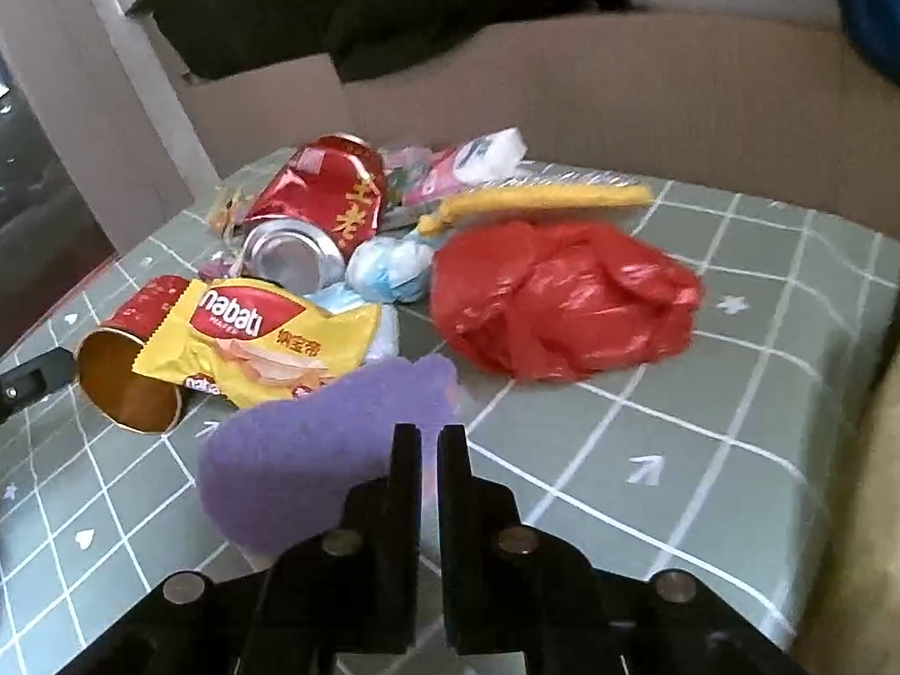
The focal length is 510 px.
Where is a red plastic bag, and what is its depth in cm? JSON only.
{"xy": [555, 299], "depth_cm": 17.9}
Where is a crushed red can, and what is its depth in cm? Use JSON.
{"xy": [321, 216], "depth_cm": 30.3}
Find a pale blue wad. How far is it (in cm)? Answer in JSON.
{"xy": [388, 265], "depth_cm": 25.9}
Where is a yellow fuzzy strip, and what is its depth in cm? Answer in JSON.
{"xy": [546, 200], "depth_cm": 20.1}
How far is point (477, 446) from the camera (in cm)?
20.3
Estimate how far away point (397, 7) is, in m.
0.346
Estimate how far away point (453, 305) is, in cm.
19.1
